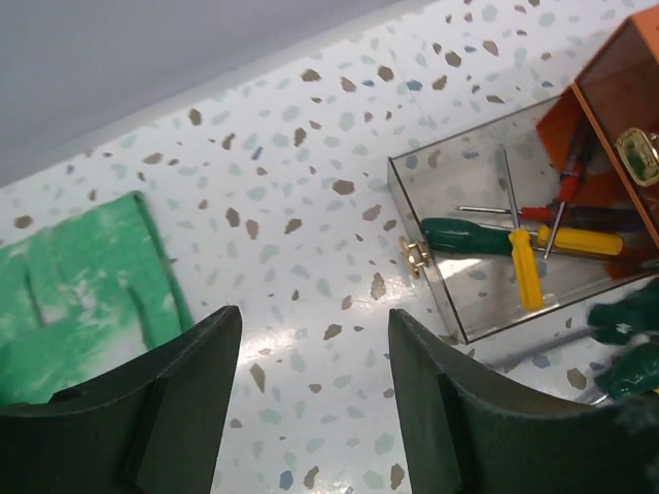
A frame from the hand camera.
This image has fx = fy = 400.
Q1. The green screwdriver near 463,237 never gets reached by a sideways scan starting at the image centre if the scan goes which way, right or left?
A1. left

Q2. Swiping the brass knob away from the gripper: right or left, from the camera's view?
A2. right

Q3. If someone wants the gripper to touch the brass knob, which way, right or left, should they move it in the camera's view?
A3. right

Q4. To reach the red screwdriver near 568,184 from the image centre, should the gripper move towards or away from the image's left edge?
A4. away from

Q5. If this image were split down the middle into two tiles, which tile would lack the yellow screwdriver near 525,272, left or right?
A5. left

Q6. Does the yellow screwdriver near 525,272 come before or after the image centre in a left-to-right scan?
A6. after

